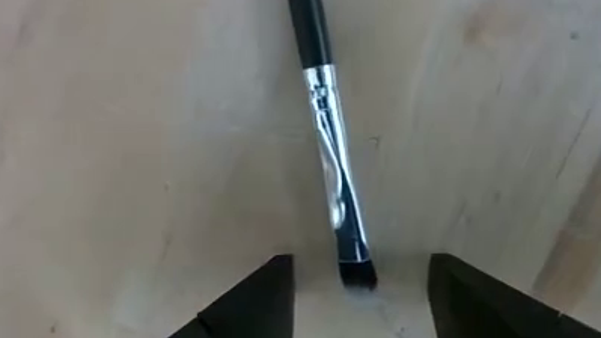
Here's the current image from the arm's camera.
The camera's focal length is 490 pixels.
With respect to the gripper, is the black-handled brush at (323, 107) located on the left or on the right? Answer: left
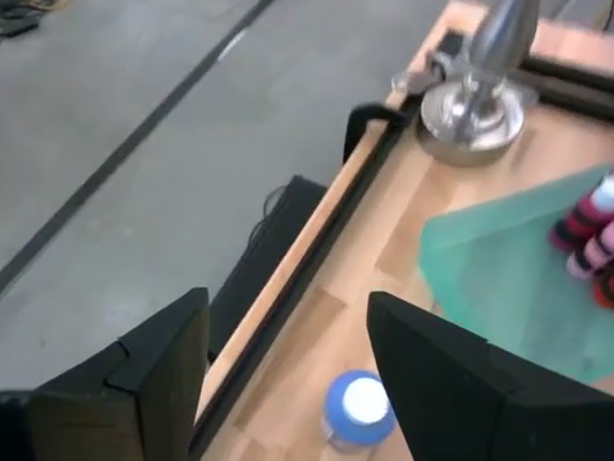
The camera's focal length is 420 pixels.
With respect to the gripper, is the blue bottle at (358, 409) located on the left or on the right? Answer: right
